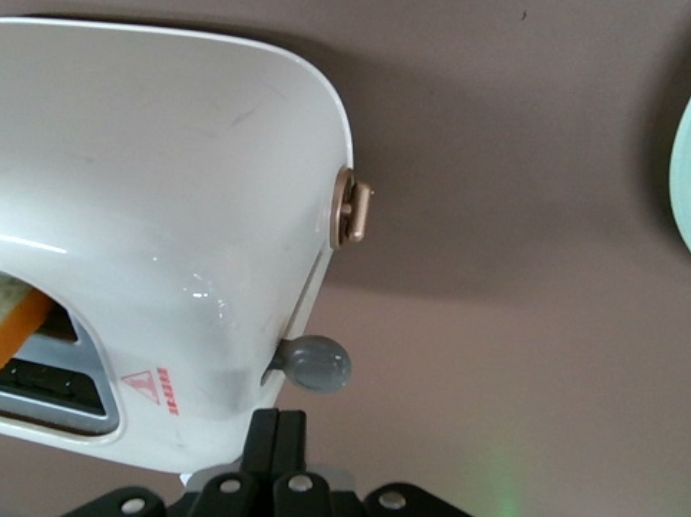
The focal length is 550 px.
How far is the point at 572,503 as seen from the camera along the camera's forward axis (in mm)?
450

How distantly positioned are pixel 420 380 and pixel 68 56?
0.30 m

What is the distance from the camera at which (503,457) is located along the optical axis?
43.2 centimetres

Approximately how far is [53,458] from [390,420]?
0.42m

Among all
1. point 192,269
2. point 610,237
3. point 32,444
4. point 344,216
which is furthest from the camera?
point 32,444

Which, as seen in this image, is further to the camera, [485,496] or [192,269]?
[485,496]

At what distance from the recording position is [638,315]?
12.69 inches

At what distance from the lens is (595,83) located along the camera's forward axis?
0.25 meters

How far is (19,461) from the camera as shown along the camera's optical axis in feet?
2.09

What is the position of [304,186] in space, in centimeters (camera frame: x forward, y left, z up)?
(21.4, 1.6, 2.8)

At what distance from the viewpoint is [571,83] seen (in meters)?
0.25

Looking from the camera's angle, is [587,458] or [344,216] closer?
[344,216]

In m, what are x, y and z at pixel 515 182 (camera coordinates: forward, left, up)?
(0.285, -0.087, 0.039)

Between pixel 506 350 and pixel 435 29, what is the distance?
20.8 centimetres

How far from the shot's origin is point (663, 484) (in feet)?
1.35

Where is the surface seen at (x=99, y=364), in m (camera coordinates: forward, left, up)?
(0.183, 0.083, -0.036)

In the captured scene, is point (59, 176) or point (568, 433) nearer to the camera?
point (59, 176)

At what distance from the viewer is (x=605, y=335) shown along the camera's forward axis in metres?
0.34

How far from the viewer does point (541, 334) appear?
34.6 cm

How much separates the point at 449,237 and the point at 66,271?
21.3 cm

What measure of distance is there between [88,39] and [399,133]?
15.5cm

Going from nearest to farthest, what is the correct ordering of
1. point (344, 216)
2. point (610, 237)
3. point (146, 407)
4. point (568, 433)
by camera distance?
point (146, 407) → point (344, 216) → point (610, 237) → point (568, 433)

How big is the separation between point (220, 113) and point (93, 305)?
3.26 inches
